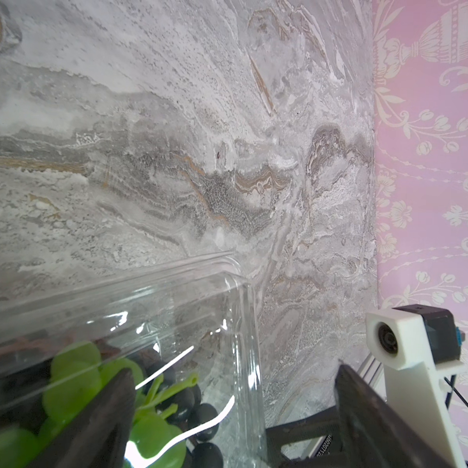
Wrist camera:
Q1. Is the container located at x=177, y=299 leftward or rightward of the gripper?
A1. Hmm, left.

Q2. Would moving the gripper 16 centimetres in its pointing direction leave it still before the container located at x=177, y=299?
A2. no

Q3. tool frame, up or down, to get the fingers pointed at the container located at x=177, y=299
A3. It's down.

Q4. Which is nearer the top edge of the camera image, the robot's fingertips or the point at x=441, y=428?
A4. The robot's fingertips are nearer the top of the camera image than the point at x=441, y=428.

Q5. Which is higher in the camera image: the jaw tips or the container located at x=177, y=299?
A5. In the camera image, the container located at x=177, y=299 appears higher than the jaw tips.

